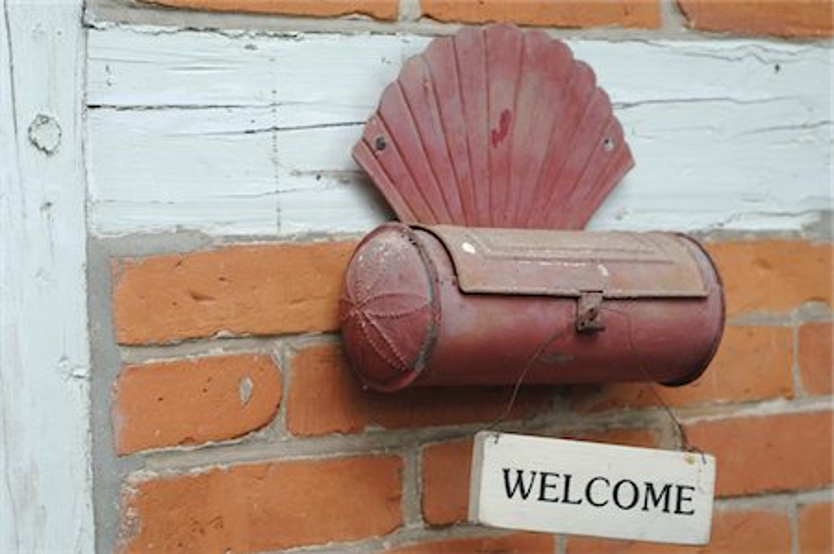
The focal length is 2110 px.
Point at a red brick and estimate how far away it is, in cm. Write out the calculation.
Position in the image: (391, 412)
Endpoints: (290, 393), (547, 408)
Size in pixels = sqrt((547 - 290)^2 + (408 - 393)^2) = 257 px
True size ≈ 23.4 cm
Depth = focal length * true size / size in pixels = 2110 * 23.4 / 257 = 192.1 cm
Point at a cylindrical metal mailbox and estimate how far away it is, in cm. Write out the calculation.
Position in the image: (529, 308)
Endpoints: (340, 308), (721, 308)
Size in pixels = 721 - 340 = 381 px
True size ≈ 33.2 cm
Depth = focal length * true size / size in pixels = 2110 * 33.2 / 381 = 183.9 cm
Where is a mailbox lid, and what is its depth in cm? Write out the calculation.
Position in the image: (573, 264)
Endpoints: (421, 226), (699, 271)
Size in pixels = sqrt((699 - 421)^2 + (271 - 226)^2) = 282 px
True size ≈ 24.8 cm
Depth = focal length * true size / size in pixels = 2110 * 24.8 / 282 = 185.6 cm
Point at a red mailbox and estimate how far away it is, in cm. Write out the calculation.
Position in the image: (512, 234)
Endpoints: (401, 75), (619, 378)
Size in pixels = sqrt((619 - 401)^2 + (378 - 75)^2) = 373 px
True size ≈ 33.5 cm
Depth = focal length * true size / size in pixels = 2110 * 33.5 / 373 = 189.5 cm
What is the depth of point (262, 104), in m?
1.876
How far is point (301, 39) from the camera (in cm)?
189.2
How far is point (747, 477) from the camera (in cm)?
210.2
